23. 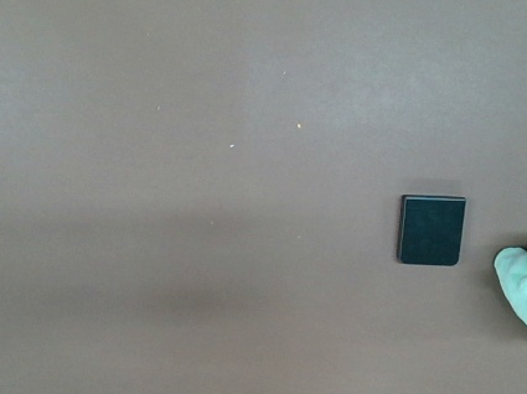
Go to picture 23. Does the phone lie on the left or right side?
Right.

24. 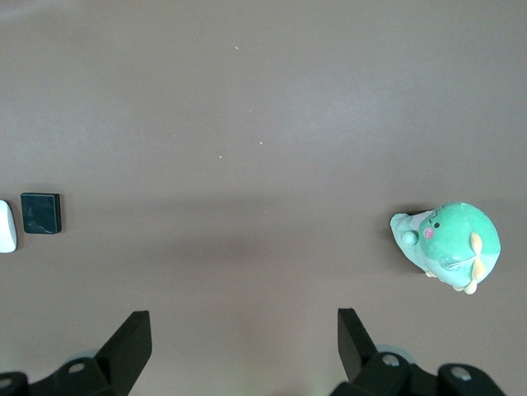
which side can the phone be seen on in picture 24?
Left.

